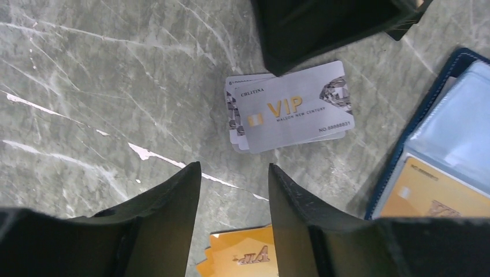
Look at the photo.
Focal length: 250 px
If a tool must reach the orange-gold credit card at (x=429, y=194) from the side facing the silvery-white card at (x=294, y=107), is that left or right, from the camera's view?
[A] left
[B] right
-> [A] left
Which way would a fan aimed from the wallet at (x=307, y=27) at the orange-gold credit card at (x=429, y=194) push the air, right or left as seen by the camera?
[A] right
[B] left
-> [A] right
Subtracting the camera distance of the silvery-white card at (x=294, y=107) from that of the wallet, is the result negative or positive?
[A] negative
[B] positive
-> [A] negative
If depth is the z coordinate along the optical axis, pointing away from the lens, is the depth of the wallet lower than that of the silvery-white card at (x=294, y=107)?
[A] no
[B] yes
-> [B] yes
